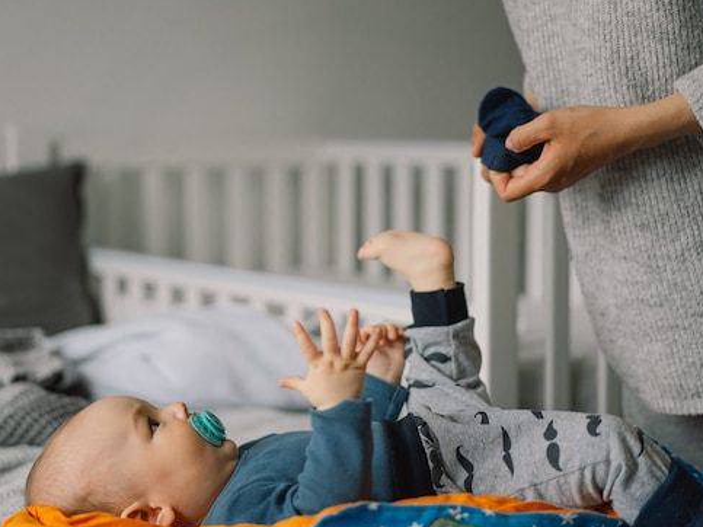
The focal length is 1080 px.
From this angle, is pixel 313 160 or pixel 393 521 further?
pixel 313 160

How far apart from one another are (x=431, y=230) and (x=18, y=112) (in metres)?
0.89

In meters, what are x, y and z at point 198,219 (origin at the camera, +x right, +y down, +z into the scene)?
(-0.31, -0.09, 2.17)

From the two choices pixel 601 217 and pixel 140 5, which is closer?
pixel 601 217

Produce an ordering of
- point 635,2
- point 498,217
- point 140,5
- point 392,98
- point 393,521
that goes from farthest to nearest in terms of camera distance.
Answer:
point 392,98
point 140,5
point 498,217
point 635,2
point 393,521

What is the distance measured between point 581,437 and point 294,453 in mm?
223

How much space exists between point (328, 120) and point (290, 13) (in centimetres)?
27

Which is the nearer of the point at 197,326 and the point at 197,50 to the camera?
the point at 197,326

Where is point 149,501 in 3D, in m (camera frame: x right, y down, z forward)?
(-0.16, 0.19, 0.85)

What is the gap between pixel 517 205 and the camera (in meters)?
1.25

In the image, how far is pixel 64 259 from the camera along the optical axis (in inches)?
71.3

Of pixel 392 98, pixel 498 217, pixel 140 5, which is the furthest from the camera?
pixel 392 98

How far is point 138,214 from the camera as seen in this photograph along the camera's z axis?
2220 mm

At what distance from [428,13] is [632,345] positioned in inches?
64.2

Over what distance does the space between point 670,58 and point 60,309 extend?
1.18m

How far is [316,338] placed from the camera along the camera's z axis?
1364mm

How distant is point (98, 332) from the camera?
1490 mm

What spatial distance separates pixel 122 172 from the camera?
2160 mm

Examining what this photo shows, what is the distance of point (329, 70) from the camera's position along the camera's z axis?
7.86 feet

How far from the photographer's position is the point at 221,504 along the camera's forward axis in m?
0.82

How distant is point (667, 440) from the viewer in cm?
104

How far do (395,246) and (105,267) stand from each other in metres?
1.00

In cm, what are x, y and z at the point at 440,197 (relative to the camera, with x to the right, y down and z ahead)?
(19, -14, 232)
